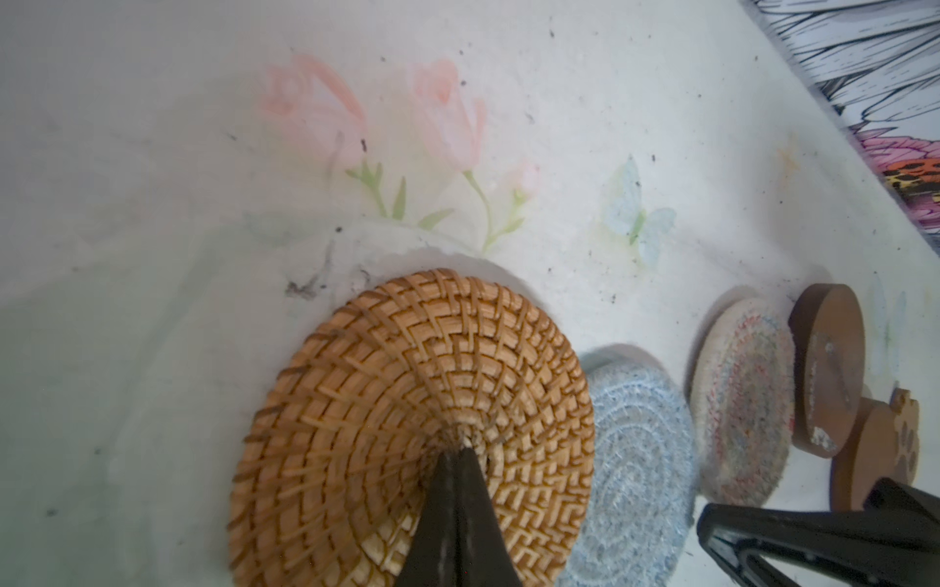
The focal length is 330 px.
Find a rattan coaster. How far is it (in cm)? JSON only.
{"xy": [438, 365], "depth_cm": 9.2}
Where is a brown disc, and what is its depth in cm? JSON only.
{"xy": [827, 327], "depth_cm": 21.0}
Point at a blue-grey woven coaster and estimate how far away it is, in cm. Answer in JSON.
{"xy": [634, 529], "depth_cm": 13.7}
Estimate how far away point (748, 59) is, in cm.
18.0
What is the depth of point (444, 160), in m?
0.10
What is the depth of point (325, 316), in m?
0.09
